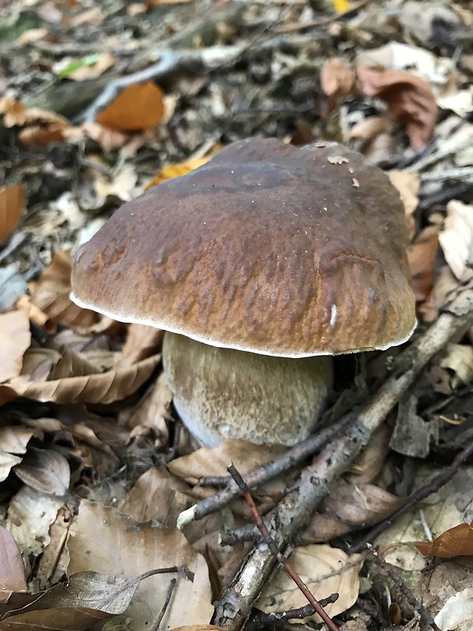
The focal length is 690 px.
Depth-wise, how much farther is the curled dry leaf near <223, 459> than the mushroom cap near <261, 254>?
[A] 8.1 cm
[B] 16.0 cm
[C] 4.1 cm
C
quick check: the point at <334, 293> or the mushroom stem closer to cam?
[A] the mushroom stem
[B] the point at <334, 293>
B
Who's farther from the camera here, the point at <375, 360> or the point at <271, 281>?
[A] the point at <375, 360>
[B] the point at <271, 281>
A
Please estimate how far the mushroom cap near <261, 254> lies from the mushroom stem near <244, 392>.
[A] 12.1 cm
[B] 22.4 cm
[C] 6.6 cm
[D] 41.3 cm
C
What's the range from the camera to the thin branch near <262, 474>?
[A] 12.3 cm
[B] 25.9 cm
B
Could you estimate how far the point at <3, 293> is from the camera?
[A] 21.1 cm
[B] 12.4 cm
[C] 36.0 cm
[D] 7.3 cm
C
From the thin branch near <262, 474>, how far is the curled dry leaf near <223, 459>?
1.8 cm
